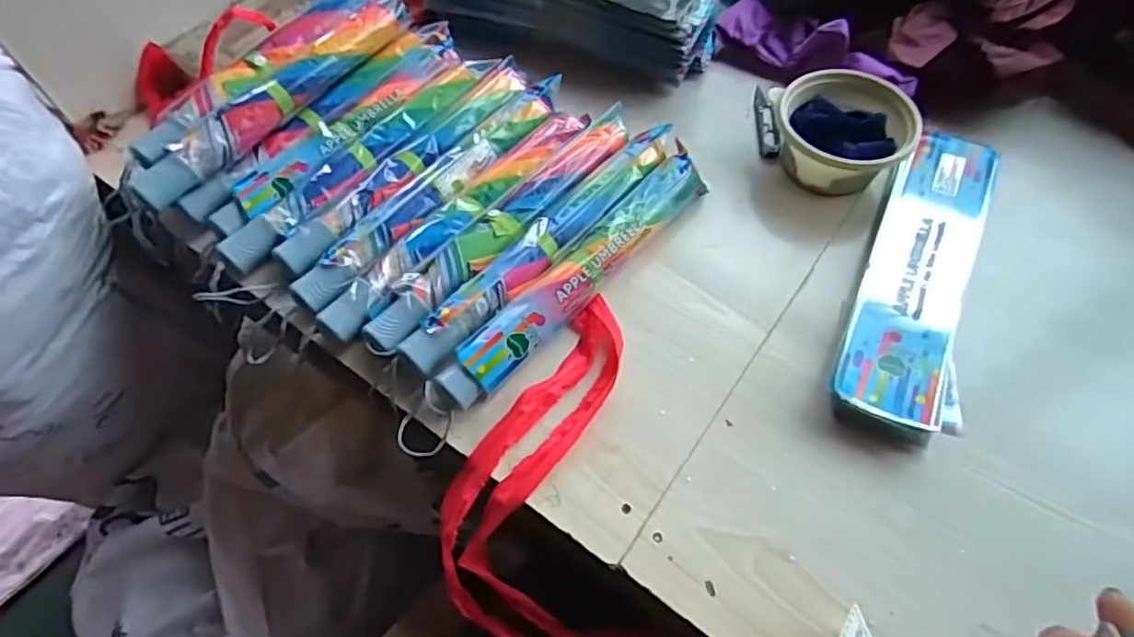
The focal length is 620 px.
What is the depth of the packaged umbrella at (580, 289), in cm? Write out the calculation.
Endpoints: (448, 396), (696, 168)
Physical size ≈ 31.7 cm
Size in the image = √((696 - 448)² + (396 - 168)²) = 337 px
Distance = focal length · physical size / size in the image = 620 · 31.7 / 337 = 58.3 cm
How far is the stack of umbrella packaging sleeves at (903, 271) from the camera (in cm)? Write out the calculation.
Endpoints: (937, 132), (891, 435)
Physical size ≈ 28.8 cm
Size in the image = √((937 - 891)² + (435 - 132)²) = 306 px
Distance = focal length · physical size / size in the image = 620 · 28.8 / 306 = 58.4 cm
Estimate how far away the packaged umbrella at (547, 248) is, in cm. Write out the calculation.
Endpoints: (409, 362), (661, 125)
Physical size ≈ 33.2 cm
Size in the image = √((661 - 409)² + (362 - 125)²) = 346 px
Distance = focal length · physical size / size in the image = 620 · 33.2 / 346 = 59.5 cm
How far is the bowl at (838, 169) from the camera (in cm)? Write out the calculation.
Endpoints: (775, 125), (922, 125)
Physical size ≈ 15.4 cm
Size in the image = 922 - 775 = 147 px
Distance = focal length · physical size / size in the image = 620 · 15.4 / 147 = 65.0 cm
